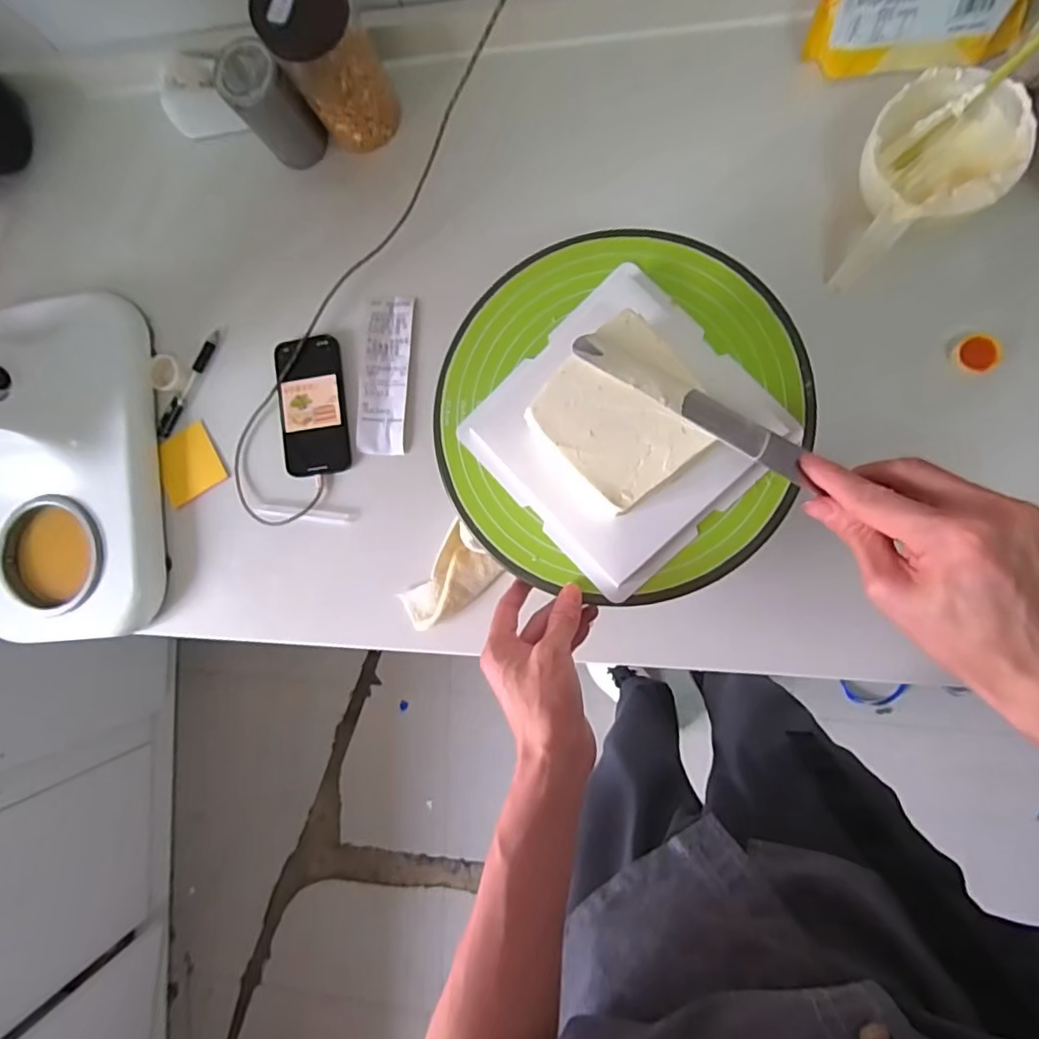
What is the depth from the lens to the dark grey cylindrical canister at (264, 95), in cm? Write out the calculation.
Edges: (224, 47), (318, 162)
Real size across the view ≈ 15.1 cm
Size in the image = √((318 - 224)² + (162 - 47)²) = 149 px
Focal length ≈ 570 px
Distance from the camera = focal length × real size / size in the image = 570 × 15.1 / 149 = 57.8 cm
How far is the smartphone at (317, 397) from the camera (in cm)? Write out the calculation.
Edges: (309, 337), (325, 475)
Real size across the view ≈ 15.2 cm
Size in the image = √((325 - 309)² + (475 - 337)²) = 139 px
Distance from the camera = focal length × real size / size in the image = 570 × 15.2 / 139 = 62.3 cm
